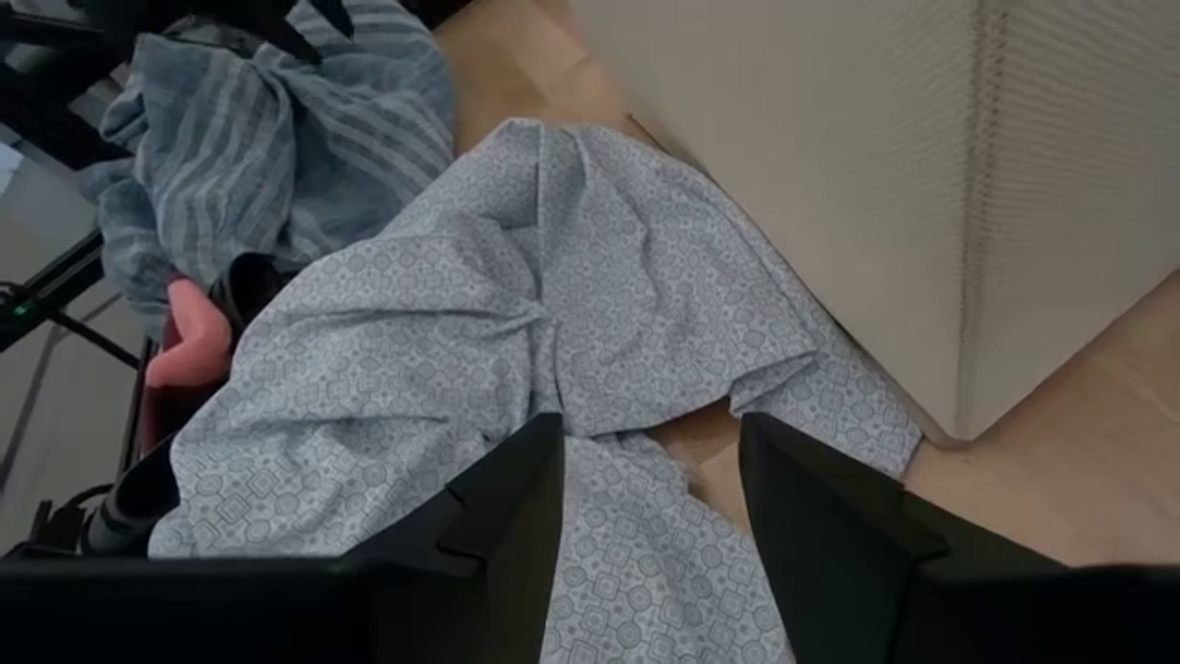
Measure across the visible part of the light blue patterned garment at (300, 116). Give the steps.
Real size ≈ 28.0 cm
Edges: (99, 205), (440, 56)
Size in pixels = √((440 - 99)² + (205 - 56)²) = 372 px
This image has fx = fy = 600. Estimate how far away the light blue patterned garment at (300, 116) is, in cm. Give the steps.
Distance = focal length × real size / size in pixels = 600 × 28.0 / 372 = 45.2 cm
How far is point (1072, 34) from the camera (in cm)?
10.1
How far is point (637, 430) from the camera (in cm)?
24.0
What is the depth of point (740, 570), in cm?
19.2
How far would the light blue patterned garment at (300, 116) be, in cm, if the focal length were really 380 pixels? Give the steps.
Distance = focal length × real size / size in pixels = 380 × 28.0 / 372 = 28.6 cm
